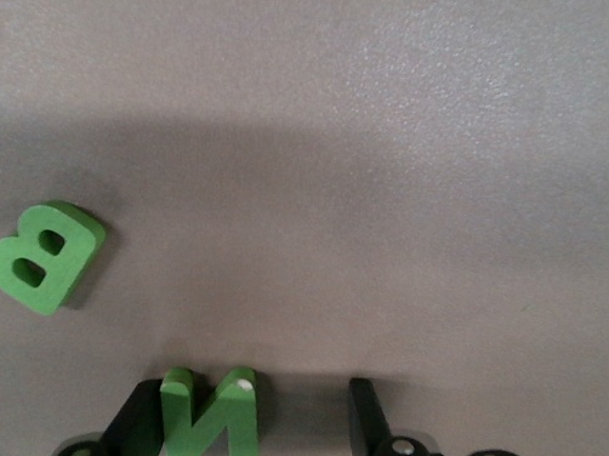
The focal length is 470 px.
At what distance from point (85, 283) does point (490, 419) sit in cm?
13.8

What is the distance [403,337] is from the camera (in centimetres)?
14.9

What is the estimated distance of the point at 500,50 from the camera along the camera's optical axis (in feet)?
0.43

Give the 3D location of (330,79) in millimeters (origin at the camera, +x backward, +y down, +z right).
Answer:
(-131, -41, 7)

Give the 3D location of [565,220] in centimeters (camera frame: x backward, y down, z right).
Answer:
(-14.2, -0.2, 7.8)

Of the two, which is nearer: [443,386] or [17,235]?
[17,235]

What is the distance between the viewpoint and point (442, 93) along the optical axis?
0.437 feet

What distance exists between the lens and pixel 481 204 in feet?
0.46

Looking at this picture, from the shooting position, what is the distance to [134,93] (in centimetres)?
13.0

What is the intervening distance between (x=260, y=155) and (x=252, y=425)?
0.08 m

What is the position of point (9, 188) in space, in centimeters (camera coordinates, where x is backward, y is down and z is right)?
(-13.5, -1.2, -8.8)

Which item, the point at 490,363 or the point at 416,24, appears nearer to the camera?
the point at 416,24

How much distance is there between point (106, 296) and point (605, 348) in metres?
0.16

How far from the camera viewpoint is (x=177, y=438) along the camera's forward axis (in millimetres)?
144

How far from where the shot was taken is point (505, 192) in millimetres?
140

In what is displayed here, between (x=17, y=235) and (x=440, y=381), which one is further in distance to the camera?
(x=440, y=381)

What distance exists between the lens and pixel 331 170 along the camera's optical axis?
5.39 inches

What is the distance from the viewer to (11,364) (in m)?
0.15

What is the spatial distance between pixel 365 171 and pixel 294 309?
47 millimetres

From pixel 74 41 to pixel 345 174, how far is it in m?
0.08

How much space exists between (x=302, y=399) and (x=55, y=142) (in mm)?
110
